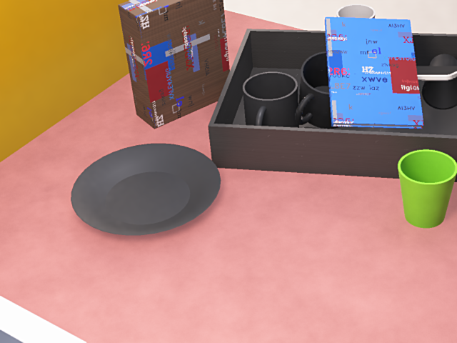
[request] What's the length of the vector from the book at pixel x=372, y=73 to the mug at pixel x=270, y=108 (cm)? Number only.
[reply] 16
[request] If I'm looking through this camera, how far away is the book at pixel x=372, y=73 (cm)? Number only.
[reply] 134
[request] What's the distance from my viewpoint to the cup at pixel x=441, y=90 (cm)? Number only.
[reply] 145
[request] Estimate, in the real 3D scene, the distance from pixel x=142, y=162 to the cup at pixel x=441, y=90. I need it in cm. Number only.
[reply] 50
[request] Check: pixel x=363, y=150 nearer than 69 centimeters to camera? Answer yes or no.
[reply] No
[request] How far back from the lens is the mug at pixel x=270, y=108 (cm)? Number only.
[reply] 135
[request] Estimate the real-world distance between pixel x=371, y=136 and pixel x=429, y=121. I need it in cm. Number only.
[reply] 18
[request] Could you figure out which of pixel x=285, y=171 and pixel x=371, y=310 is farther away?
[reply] pixel x=285, y=171
